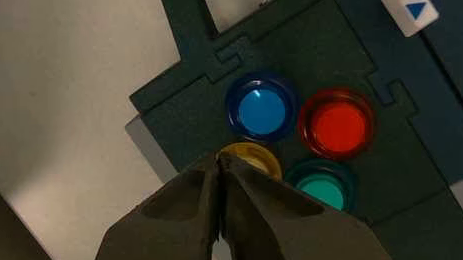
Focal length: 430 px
1. I'd like the distance from the camera to the red dome button. Reply in plain English.
About 0.177 metres.
2. Estimate the red dome button's real width, not how big it looks in the image. Reply in plain English.
Roughly 0.031 metres.
